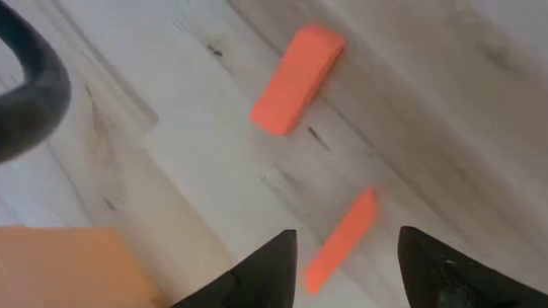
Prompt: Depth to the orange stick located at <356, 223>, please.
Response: 167 millimetres

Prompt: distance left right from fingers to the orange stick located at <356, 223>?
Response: 7 millimetres to the right

